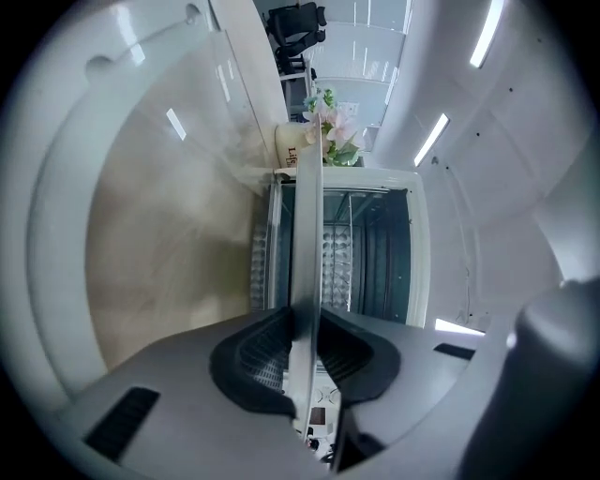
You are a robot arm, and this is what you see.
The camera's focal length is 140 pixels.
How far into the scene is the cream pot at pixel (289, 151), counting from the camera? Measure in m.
The cream pot at pixel (289, 151) sits about 0.28 metres away.
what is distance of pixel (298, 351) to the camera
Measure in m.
About 0.09 metres.
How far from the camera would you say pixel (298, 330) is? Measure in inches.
Its depth is about 4 inches.
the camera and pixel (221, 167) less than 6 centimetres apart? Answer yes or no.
No.
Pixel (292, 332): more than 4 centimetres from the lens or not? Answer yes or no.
Yes.
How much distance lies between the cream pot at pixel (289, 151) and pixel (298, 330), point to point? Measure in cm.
Approximately 32 centimetres.
